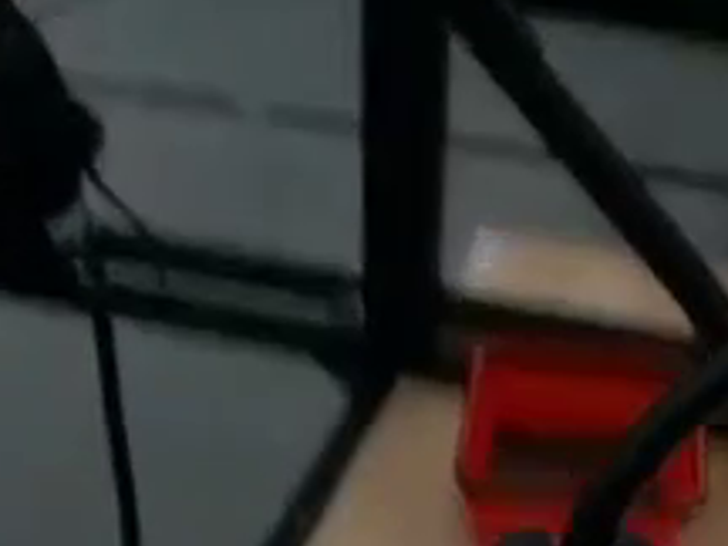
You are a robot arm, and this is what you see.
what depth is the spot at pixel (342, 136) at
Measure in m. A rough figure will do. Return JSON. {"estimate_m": 2.9}
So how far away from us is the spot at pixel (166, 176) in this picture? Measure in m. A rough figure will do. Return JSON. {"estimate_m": 2.7}
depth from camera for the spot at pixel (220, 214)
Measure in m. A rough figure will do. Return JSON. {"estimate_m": 2.6}
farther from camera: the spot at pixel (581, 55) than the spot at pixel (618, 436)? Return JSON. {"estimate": true}
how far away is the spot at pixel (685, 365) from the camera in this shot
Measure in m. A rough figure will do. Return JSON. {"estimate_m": 0.6}
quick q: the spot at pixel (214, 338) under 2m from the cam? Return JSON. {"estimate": true}
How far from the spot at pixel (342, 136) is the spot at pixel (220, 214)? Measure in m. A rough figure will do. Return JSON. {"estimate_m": 0.5}
